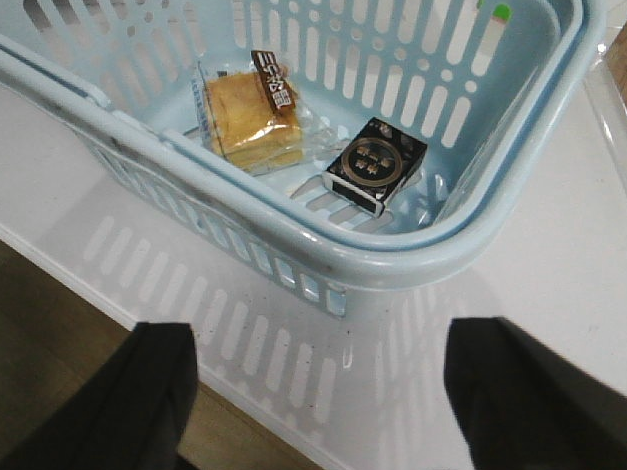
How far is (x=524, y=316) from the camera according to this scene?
366 millimetres

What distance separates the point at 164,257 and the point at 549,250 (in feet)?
0.987

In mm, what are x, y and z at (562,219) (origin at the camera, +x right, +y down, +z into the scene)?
(201, -13, 403)

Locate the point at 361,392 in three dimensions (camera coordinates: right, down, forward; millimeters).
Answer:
(33, 107, 339)

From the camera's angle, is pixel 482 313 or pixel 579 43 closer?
pixel 579 43

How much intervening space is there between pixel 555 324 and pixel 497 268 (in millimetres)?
55

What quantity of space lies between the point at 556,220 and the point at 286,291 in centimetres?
22.6

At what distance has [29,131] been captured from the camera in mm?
435

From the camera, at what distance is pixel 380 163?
390 mm

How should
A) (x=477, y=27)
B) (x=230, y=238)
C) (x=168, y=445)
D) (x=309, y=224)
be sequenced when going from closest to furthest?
(x=168, y=445) < (x=309, y=224) < (x=477, y=27) < (x=230, y=238)

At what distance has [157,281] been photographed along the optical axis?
37.4 centimetres

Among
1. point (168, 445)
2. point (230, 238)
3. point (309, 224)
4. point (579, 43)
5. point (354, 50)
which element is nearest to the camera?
point (168, 445)

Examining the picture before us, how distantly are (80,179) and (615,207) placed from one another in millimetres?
444

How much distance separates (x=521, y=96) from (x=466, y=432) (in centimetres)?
18.7

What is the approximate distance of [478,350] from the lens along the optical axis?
0.302 ft

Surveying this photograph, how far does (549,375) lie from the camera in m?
0.079

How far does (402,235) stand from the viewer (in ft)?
0.606

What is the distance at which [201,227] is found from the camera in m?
0.369

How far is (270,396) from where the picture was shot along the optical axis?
337 millimetres

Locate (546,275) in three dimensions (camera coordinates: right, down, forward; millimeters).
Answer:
(178, 31, 380)

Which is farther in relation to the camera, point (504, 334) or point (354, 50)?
point (354, 50)

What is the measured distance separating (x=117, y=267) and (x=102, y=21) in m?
0.180

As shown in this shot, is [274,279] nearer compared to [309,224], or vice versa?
[309,224]
